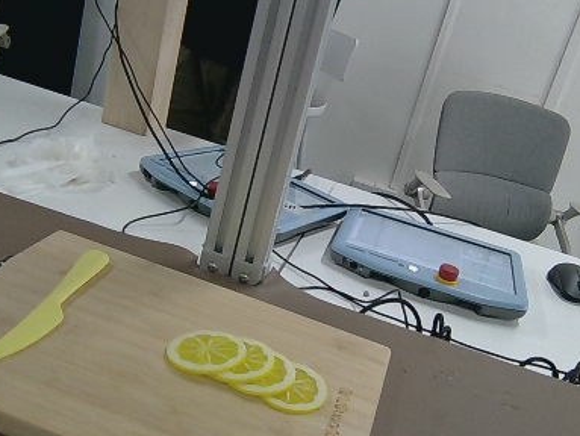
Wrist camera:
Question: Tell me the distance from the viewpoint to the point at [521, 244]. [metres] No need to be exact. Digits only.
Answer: 1.31

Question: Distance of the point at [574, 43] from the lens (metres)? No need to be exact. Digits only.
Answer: 2.31

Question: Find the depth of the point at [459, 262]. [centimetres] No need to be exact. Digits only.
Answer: 107

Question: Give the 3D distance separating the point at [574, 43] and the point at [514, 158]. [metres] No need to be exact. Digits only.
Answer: 0.51

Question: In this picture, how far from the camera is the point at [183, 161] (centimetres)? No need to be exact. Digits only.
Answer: 120

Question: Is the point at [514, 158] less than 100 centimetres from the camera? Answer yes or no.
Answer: No.

